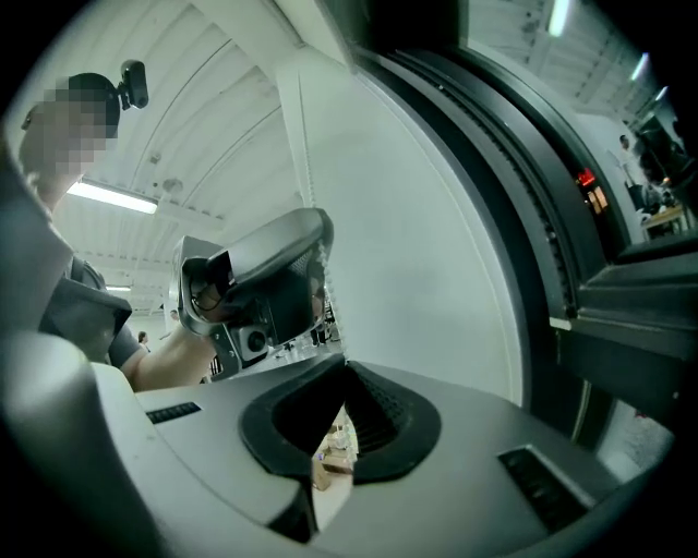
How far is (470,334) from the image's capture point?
0.552 feet

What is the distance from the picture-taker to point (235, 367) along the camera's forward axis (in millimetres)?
118

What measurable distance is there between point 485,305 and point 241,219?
8.225 ft

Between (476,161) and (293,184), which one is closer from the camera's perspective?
(476,161)

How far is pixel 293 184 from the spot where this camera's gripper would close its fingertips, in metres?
2.05

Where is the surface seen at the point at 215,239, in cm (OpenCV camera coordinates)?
(-198.1, -58.3, 206.6)

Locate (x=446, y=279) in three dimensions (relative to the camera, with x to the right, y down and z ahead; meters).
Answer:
(0.129, 0.002, 0.192)

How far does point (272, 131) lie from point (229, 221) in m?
1.38

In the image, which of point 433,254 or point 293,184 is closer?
point 433,254

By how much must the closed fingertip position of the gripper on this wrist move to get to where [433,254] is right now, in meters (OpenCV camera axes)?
(0.123, -0.084, 0.095)

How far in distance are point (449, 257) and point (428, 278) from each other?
1.60 inches

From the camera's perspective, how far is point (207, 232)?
1.98 metres

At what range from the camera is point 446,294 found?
19.0 centimetres

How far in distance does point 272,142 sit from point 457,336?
194.0 centimetres

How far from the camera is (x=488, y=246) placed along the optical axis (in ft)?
0.57

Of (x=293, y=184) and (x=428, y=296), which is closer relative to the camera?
(x=428, y=296)

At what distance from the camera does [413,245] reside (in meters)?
0.21

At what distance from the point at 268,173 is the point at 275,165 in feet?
0.47

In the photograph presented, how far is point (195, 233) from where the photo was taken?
194.2cm

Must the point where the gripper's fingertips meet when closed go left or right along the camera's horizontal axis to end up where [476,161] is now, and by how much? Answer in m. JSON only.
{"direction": "right", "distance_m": 0.180}

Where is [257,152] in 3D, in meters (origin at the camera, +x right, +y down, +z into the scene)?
(-0.877, -1.248, 1.275)

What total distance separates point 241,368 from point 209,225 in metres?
2.61

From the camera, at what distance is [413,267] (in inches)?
8.21

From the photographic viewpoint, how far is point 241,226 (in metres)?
1.98
